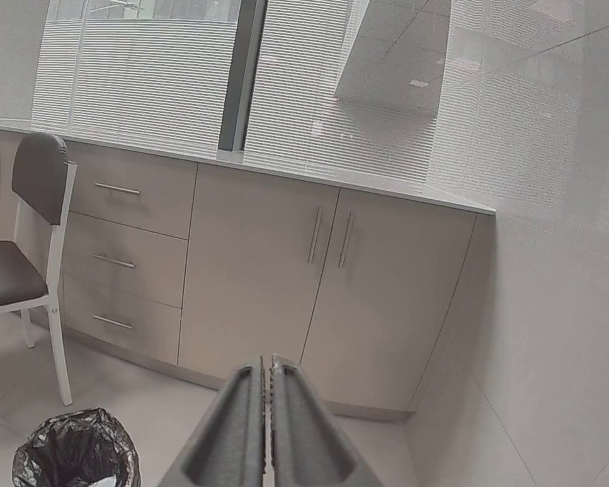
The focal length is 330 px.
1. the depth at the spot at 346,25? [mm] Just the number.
1154
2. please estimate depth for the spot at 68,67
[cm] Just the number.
122.3
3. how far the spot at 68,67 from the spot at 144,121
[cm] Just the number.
57.0
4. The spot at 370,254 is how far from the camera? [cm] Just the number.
86.4
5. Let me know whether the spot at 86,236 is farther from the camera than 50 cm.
Yes.
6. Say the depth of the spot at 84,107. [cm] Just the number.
128.1
